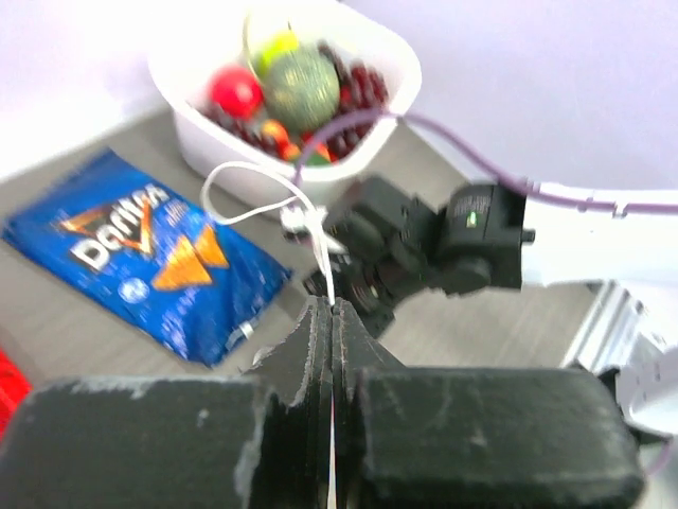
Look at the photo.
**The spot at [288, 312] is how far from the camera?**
541 mm

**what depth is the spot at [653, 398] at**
409 mm

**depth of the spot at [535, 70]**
637 mm

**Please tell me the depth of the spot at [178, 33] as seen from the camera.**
507 mm

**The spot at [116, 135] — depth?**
590 mm

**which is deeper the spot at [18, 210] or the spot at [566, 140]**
The spot at [566, 140]

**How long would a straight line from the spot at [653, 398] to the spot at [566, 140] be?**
420 mm

